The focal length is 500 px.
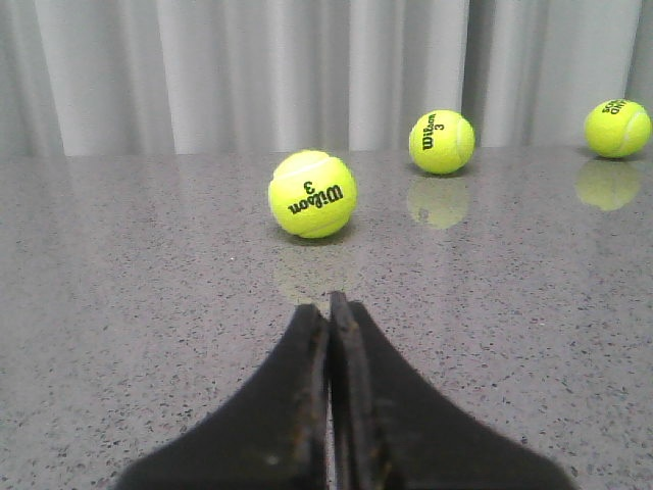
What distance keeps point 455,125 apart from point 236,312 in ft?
1.009

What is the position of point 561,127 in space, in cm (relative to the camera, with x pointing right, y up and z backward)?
(29.6, 12.3, -64.1)

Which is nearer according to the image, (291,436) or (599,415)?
(291,436)

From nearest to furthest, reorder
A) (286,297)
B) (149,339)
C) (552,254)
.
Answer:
1. (149,339)
2. (286,297)
3. (552,254)

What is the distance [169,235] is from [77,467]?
0.214 m

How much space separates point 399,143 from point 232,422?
595 millimetres

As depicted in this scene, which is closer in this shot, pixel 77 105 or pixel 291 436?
pixel 291 436

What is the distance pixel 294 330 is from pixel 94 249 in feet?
1.019

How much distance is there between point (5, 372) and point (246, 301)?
12.0 centimetres

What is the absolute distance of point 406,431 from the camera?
0.203 feet

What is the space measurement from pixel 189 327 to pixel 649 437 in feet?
0.702

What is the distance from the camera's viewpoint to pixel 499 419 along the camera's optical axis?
20.7cm

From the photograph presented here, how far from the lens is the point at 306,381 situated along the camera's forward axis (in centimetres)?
7.9

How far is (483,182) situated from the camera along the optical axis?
49.4 centimetres

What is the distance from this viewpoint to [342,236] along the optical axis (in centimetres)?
37.6

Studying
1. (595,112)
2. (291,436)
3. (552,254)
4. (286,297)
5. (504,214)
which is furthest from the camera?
(595,112)

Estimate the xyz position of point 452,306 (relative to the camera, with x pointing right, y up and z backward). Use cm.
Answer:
(7.1, -4.6, -28.5)

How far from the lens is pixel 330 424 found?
0.605 feet

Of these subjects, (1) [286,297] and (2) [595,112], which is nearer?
(1) [286,297]

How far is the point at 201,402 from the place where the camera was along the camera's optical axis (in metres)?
0.217

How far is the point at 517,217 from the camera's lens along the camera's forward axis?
406 mm

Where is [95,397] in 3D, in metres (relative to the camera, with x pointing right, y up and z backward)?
(-0.101, -0.076, -0.222)

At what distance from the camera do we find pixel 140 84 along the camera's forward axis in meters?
0.603
